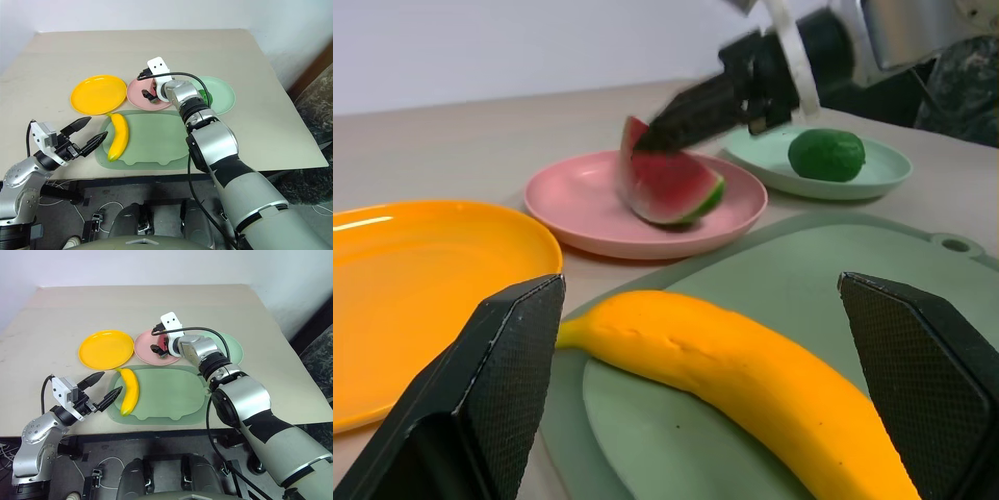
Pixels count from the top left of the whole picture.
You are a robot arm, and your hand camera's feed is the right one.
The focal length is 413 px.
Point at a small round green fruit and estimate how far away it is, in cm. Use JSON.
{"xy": [828, 153], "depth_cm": 38.7}
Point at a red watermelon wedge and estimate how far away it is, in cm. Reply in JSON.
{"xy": [667, 186], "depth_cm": 30.7}
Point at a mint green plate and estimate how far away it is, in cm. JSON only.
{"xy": [874, 172], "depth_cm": 45.0}
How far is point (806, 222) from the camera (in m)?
0.342
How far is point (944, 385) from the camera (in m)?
0.064
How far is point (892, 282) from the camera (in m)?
0.085
